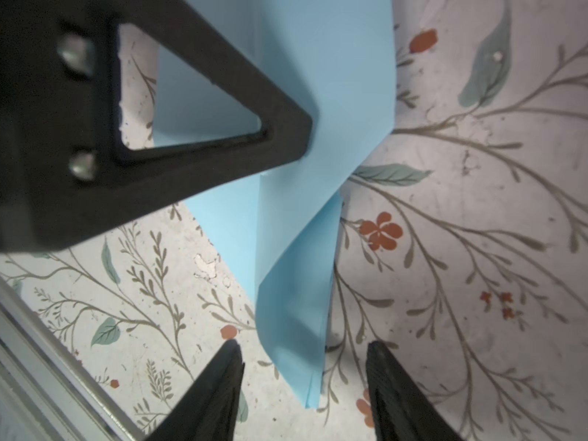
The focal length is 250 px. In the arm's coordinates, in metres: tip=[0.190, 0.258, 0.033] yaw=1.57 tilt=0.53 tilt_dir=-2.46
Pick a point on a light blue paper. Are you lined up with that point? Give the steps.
Light blue paper: at (322, 49)
Where the gripper would land: (316, 332)
Offset right in the image ≈ 0.005 m
Offset up in the image ≈ 0.110 m
Image right, in the arm's axes = (cos(yaw), sin(yaw)) = (cos(1.57), sin(1.57)) = (0.001, 1.000)
Image up, in the arm's axes = (-sin(yaw), cos(yaw)) = (-1.000, 0.001)
Move = offset right × image right + offset up × image up = 0.005 × (0.001, 1.000) + 0.110 × (-1.000, 0.001) = (-0.110, 0.005) m
Goal = tip + move = (0.190, 0.258) + (-0.110, 0.005) = (0.080, 0.263) m
Length of the move = √((-0.110)² + 0.005²) = 0.110 m
Lined up (within 0.02 m)? 0.110 ≥ 0.02, so no
